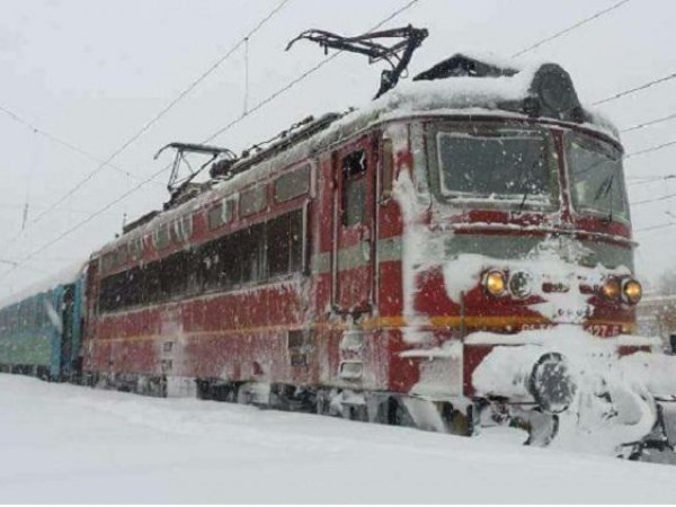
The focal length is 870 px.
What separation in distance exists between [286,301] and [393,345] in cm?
215

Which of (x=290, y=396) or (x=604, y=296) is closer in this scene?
(x=604, y=296)

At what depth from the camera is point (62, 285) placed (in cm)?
2219

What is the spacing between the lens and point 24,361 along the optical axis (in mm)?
27658

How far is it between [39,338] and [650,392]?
69.4 ft

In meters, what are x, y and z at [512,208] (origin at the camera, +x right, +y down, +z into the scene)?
(1.45, -0.37, 7.20)

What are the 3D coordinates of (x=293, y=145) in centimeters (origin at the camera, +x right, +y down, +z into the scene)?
(-49, -120, 966)

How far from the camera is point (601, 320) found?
23.7 feet

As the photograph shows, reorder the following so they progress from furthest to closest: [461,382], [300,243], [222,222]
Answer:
[222,222] → [300,243] → [461,382]

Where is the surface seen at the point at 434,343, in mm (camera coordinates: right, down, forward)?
(767, 713, 6885)

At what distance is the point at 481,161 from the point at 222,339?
4.63 m

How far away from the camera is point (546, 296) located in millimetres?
7005

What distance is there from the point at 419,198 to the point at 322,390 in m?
2.42

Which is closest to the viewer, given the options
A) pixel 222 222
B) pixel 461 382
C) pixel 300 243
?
pixel 461 382

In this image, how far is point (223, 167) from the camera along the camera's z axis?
12759 mm

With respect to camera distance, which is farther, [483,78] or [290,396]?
[290,396]

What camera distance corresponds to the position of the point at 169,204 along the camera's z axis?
564 inches

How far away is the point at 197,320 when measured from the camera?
11.6 meters

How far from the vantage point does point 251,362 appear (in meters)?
9.73

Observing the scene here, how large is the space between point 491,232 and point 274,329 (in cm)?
305

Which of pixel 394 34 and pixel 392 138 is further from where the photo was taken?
pixel 394 34

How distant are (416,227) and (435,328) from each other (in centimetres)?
85

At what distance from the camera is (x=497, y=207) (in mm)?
7167
